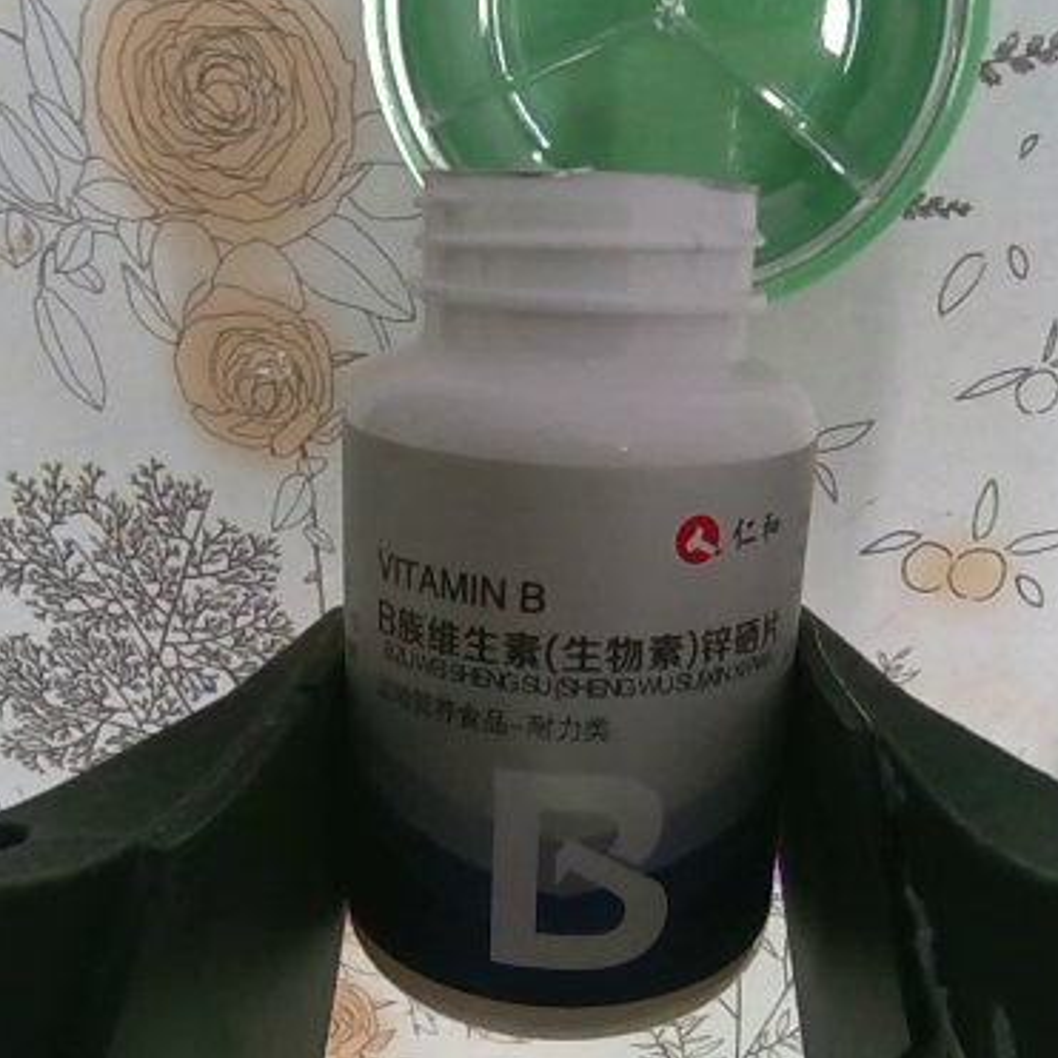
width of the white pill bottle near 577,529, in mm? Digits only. 45
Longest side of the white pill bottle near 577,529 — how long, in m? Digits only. 0.084
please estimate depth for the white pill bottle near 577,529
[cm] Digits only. 9.9
